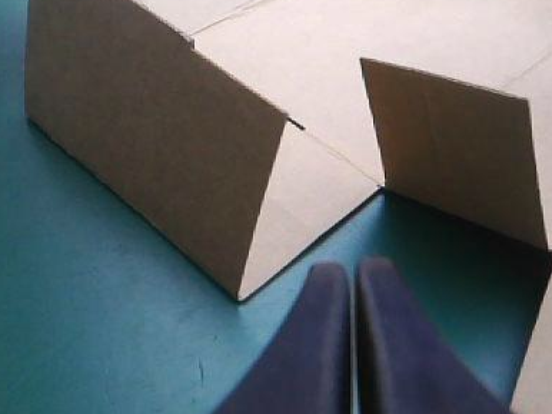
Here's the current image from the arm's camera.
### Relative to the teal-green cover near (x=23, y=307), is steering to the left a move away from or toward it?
toward

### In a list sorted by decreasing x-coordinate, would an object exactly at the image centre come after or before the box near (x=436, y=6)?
after

